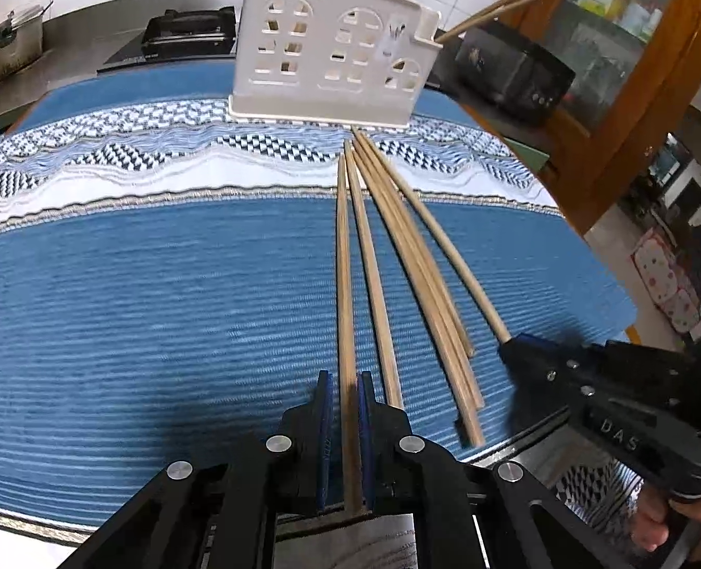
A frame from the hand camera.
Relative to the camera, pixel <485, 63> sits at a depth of 635 millimeters.
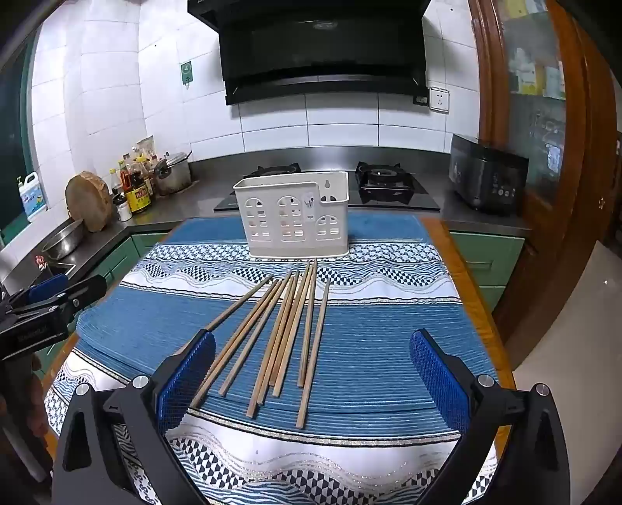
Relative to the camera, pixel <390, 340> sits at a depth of 281 millimeters.
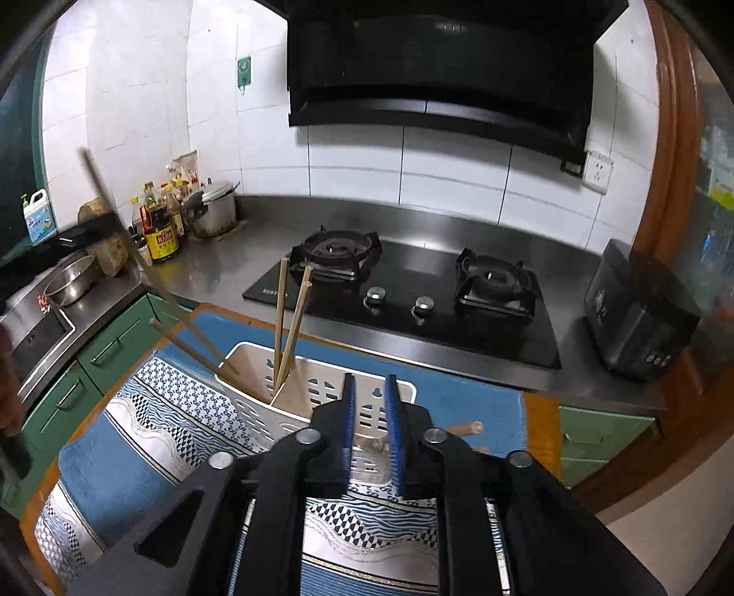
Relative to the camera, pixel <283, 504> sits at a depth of 49 millimeters.
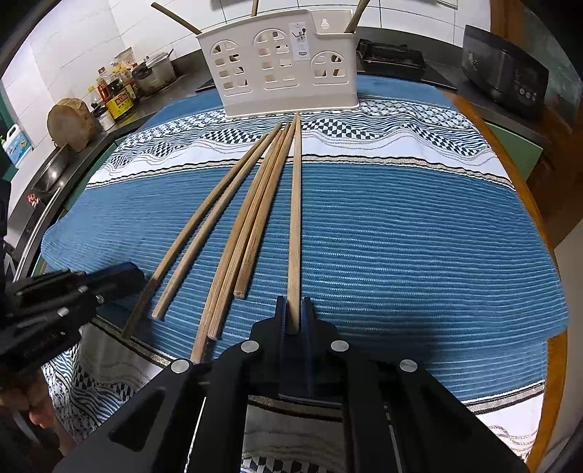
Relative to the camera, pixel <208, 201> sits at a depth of 184 millimeters.
